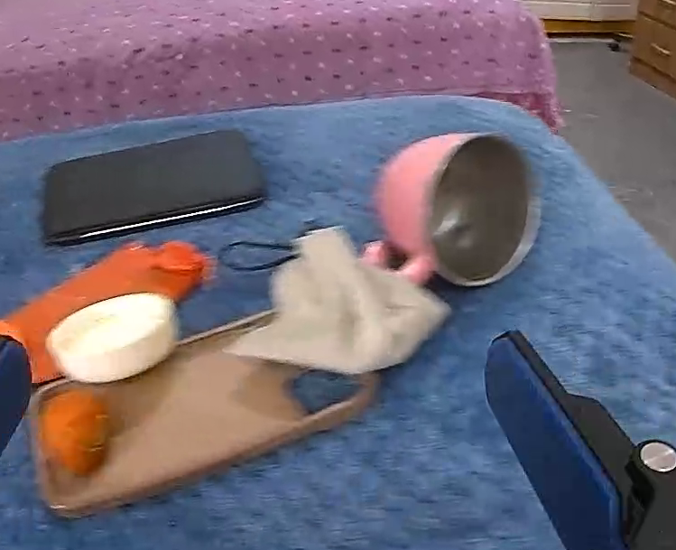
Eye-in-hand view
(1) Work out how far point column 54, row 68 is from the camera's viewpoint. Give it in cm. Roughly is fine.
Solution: 83 centimetres.
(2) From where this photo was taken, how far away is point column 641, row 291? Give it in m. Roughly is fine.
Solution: 0.28 metres.
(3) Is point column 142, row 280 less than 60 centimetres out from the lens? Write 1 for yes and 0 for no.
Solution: 1
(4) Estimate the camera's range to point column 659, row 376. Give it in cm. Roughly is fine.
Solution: 24 centimetres.
